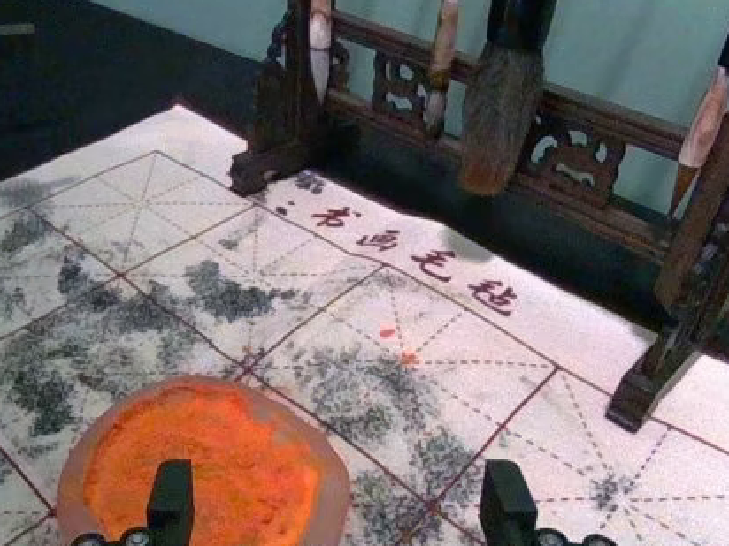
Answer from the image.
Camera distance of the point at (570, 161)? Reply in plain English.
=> From the lens, the point at (570, 161) is about 0.317 m away.
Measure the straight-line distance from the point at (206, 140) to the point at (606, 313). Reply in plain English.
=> The point at (606, 313) lies at a distance from the point at (206, 140) of about 0.284 m.
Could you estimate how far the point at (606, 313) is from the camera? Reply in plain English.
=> Judging by eye, the point at (606, 313) is 0.348 m from the camera.
